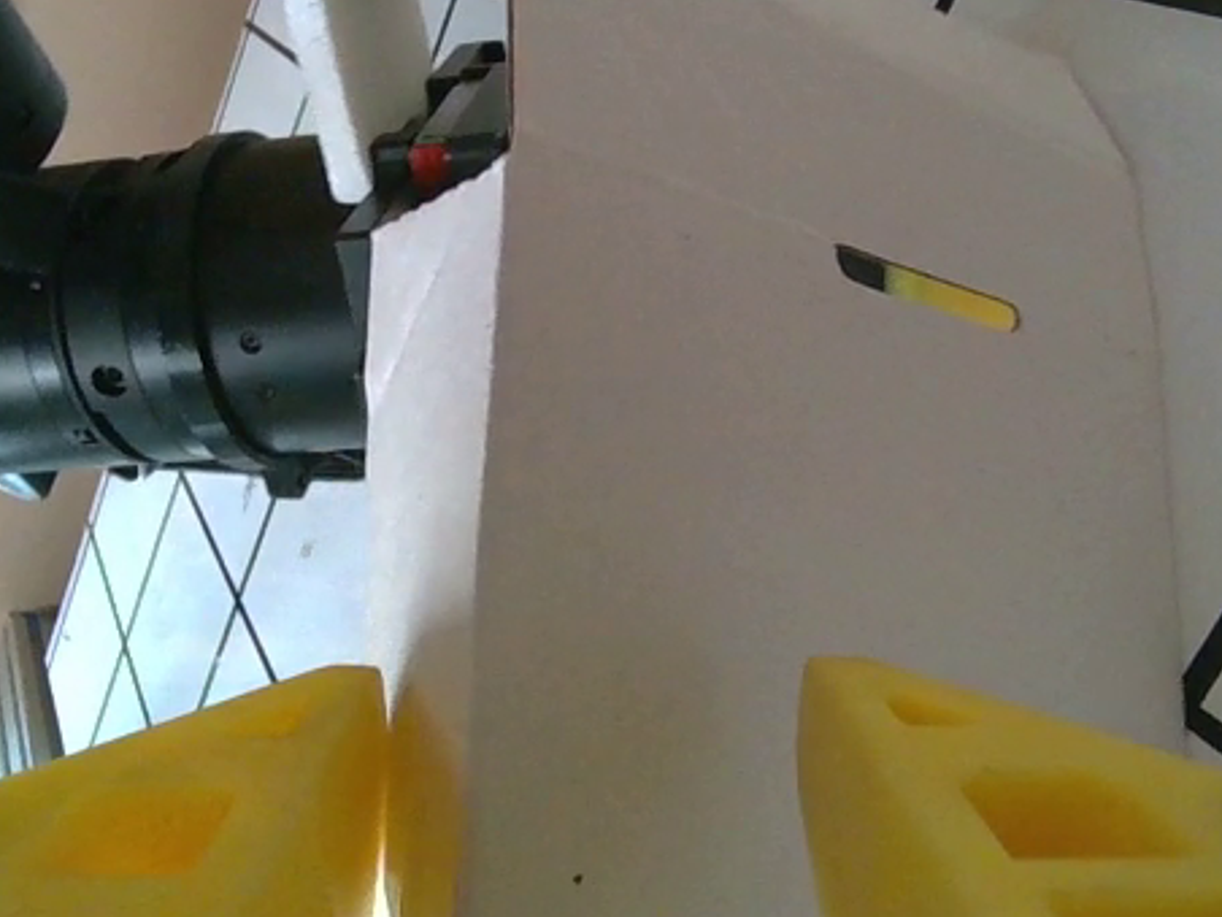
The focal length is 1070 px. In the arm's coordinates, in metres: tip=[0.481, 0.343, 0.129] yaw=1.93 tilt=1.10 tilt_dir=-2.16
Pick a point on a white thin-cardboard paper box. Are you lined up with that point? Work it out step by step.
White thin-cardboard paper box: pixel (682, 461)
Where the gripper would land if it went straight down: (593, 716)
Gap right in the picture: about 0.002 m
Gap up in the picture: about 0.024 m
Picture right, in the arm's axes = (cos(yaw), sin(yaw)) = (cos(1.93), sin(1.93)) = (-0.352, 0.936)
Picture up, in the arm's axes = (-sin(yaw), cos(yaw)) = (-0.936, -0.352)
Move = gap right * picture right + gap up * picture up = 0.002 * (-0.352, 0.936) + 0.024 * (-0.936, -0.352) = (-0.023, -0.007) m
Target = tip + move = (0.481, 0.343) + (-0.023, -0.007) = (0.458, 0.336) m
Length of the move = sqrt((-0.023)^2 + (-0.007)^2) = 0.024 m
Lined up (within 0.02 m)? 0.024 >= 0.02, so no
